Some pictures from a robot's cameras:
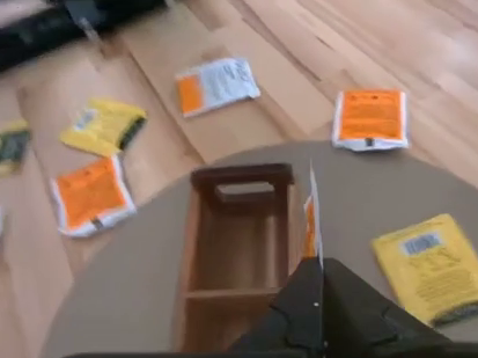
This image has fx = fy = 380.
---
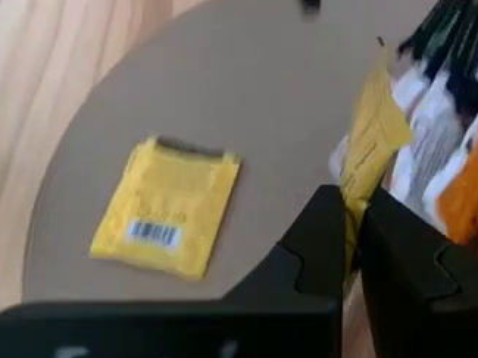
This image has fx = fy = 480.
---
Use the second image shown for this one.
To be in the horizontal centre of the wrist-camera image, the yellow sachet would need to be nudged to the right.
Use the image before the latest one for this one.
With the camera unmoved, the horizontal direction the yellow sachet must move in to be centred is left.
